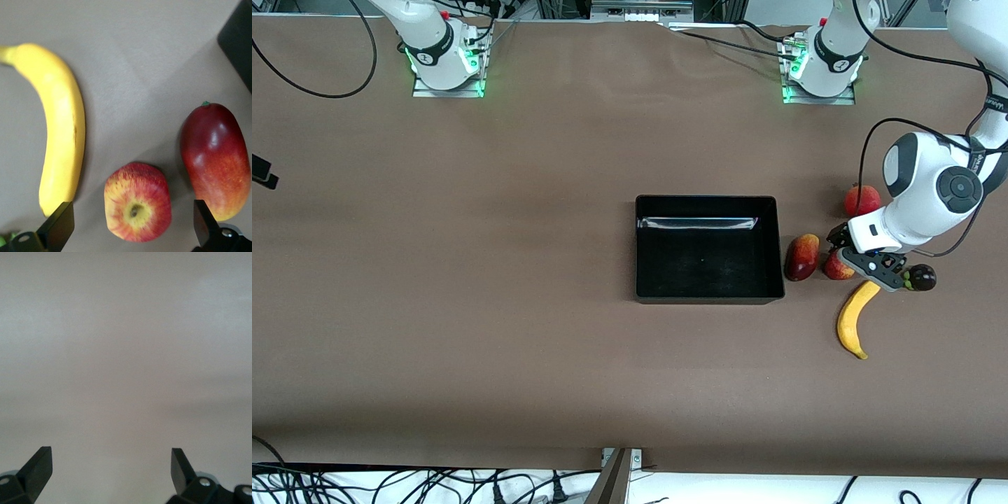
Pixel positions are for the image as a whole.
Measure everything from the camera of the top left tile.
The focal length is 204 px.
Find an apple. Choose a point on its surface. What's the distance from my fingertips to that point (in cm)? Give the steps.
Where the fingertips would meet: pixel (134, 205), depth ≈ 16.4 cm
Apple: pixel (136, 201), depth ≈ 18.1 cm
Ahead = object depth − fingertip depth = 18.1 − 16.4 = 1.7 cm
Right of the fingertips ≈ 0.1 cm
Down from the fingertips ≈ 0.3 cm
Distance = √(ahead² + right² + down²) = √(1.7² + 0.1² + 0.3²) = 1.7 cm
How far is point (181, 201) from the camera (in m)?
0.243
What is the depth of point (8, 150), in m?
0.234
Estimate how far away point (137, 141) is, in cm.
23.6
